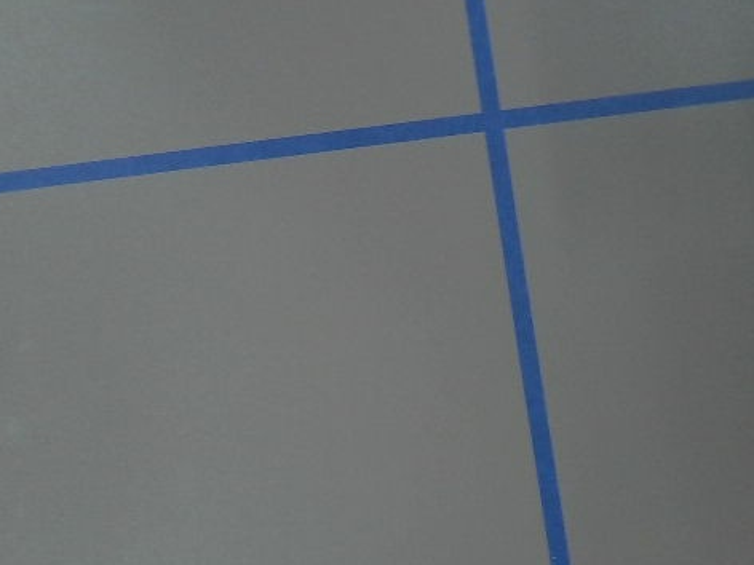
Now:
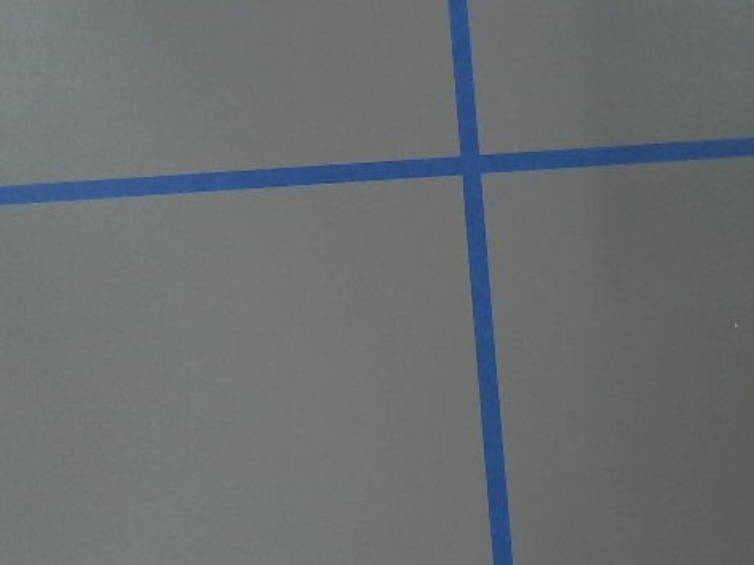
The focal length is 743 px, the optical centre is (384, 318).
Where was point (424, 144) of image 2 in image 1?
[445, 103]
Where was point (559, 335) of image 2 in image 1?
[592, 287]
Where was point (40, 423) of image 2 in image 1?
[77, 410]
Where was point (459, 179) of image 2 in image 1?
[482, 136]
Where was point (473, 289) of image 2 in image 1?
[504, 246]
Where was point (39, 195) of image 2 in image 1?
[56, 178]
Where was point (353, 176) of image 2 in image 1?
[376, 139]
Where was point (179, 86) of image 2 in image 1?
[192, 58]
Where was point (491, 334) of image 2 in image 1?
[524, 290]
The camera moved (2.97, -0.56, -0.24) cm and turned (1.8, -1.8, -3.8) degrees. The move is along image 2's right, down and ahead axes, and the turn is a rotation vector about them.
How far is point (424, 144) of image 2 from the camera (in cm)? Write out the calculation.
In image 1: (445, 103)
Lens distortion: small
Without the rotation = (445, 103) rotated by (-1.8, 1.8, 3.8) degrees = (481, 133)
Parallax in x = 481 - 424 = 57 px
Pixels from centre = 481 - 384 = 97 px
Depth = (focal length * move right - pixels from centre * move ahead) / parallax = (743 * 2.97 - 97 * (-0.24)) / 57 = (2206.71 - (-23.28)) / 57 = 2229.99 / 57 = 39.1 cm
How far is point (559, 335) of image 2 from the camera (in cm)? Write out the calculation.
In image 1: (592, 287)
Lens distortion: small
Without the rotation = (592, 287) rotated by (-1.8, 1.8, 3.8) degrees = (618, 325)
Parallax in x = 618 - 559 = 59 px
Pixels from centre = 618 - 384 = 234 px
Depth = (focal length * move right - pixels from centre * move ahead) / parallax = (743 * 2.97 - 234 * (-0.24)) / 59 = (2206.71 - (-56.16)) / 59 = 2262.87 / 59 = 38.4 cm
